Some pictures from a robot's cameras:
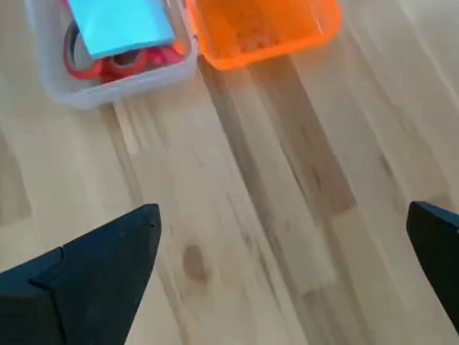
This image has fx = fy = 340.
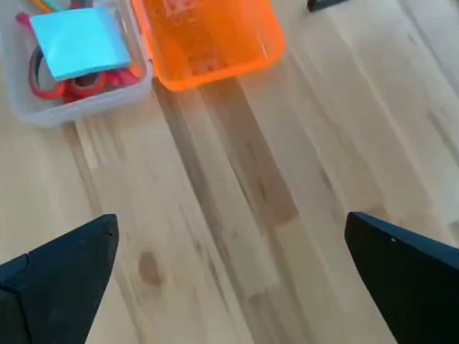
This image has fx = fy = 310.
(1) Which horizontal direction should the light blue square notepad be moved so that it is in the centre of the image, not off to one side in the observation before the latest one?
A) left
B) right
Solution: B
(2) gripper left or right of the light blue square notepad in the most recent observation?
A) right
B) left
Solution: A
